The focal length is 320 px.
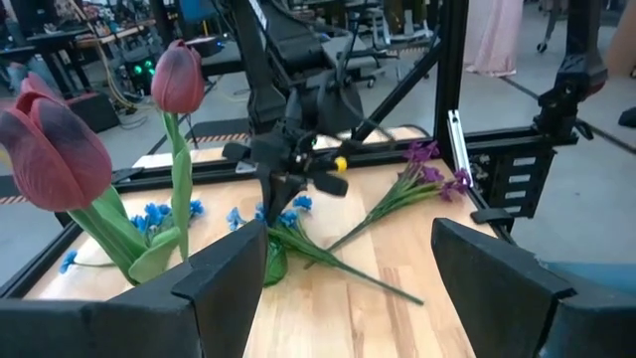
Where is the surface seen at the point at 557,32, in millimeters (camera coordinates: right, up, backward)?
(3519, 2222, -4714)

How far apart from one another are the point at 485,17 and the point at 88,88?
456.3 centimetres

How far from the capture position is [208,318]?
0.213 feet

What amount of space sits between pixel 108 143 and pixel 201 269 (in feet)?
13.113

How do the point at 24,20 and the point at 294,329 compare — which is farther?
the point at 24,20

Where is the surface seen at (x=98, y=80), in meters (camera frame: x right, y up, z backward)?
(-2.815, 1.297, -4.041)

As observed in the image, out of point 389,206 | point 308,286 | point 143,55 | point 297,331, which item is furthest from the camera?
point 143,55

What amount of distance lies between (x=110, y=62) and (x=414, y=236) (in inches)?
192.21

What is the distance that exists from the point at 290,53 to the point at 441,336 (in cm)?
39.1

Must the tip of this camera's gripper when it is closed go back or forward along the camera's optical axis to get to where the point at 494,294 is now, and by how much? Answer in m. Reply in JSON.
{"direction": "back", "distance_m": 0.035}

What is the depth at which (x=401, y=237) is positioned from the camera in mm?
503

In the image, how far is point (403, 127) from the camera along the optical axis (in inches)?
32.81

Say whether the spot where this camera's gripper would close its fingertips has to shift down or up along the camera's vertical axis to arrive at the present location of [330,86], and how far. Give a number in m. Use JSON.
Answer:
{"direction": "up", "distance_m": 0.131}

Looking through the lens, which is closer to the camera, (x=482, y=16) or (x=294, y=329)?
(x=294, y=329)

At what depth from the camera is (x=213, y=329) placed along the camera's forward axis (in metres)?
0.067

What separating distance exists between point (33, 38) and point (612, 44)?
19.230ft

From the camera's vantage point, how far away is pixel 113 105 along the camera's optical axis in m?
3.929

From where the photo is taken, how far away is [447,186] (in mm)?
564

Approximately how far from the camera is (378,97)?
11.563 ft

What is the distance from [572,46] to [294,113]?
0.548 metres

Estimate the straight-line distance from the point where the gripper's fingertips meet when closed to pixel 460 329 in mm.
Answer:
333

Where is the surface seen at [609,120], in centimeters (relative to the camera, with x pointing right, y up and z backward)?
(223.2, 47.4, -245.6)

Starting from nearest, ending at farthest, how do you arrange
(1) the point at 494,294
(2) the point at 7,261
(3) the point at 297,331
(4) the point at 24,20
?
(1) the point at 494,294 → (3) the point at 297,331 → (2) the point at 7,261 → (4) the point at 24,20

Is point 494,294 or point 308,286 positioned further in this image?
point 308,286

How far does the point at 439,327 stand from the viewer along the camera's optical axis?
0.372 metres

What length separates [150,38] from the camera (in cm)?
461.9

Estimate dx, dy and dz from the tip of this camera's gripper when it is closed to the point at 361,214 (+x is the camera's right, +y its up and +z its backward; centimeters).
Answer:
(6.1, -3.7, -45.3)
